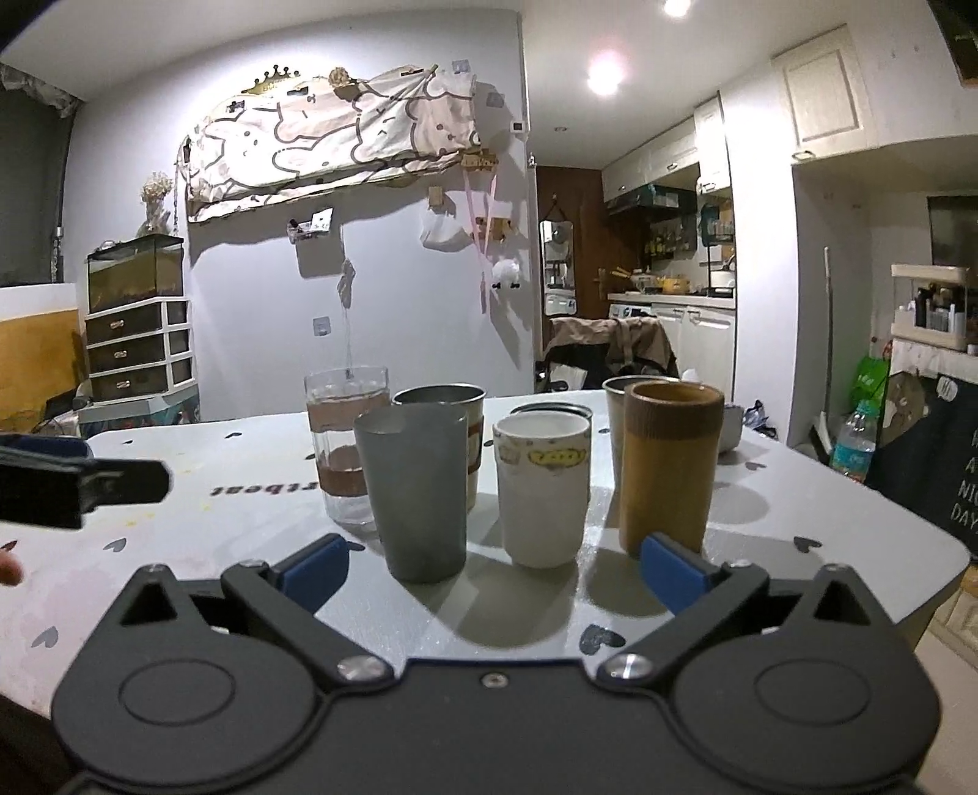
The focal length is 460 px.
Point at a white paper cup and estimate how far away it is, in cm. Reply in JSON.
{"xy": [541, 488], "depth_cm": 28.3}
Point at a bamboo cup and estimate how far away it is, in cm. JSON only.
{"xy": [669, 469], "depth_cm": 28.3}
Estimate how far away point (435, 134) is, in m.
1.16
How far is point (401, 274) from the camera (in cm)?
129.7
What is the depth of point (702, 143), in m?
1.83
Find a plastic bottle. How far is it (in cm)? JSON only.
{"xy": [856, 441], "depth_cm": 125.7}
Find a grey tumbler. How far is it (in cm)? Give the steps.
Pixel: (418, 493)
Endpoints: (368, 493), (465, 493)
Apparent size = 465 − 368 = 97 px
Physical size ≈ 6.5 cm
Depth = focal length × physical size / apparent size = 460 × 6.5 / 97 = 30.8 cm
